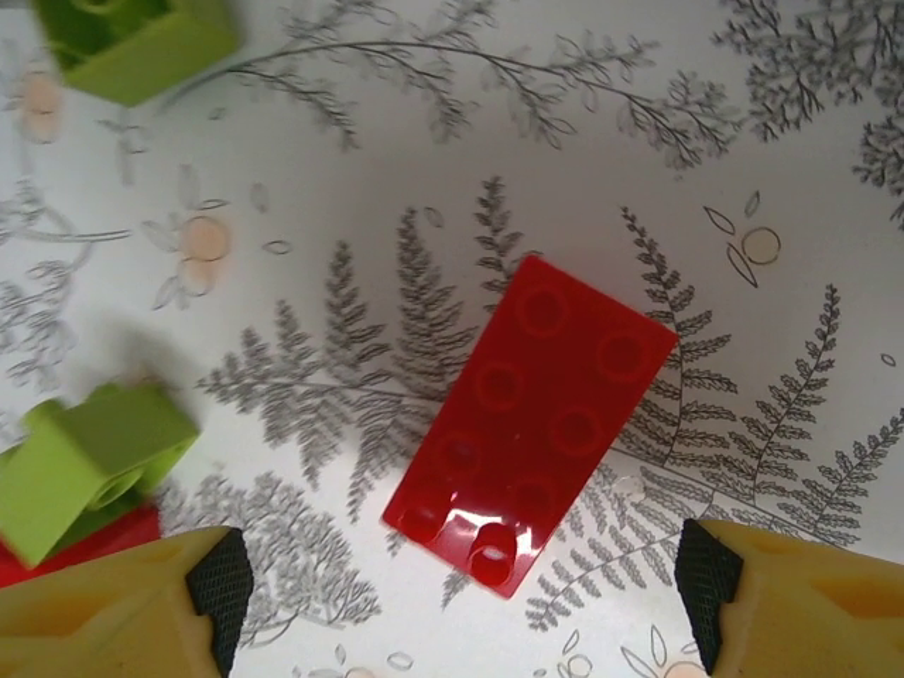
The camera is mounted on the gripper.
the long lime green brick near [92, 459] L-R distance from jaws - left 7.8 cm
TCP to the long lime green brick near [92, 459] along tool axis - 2.5 cm
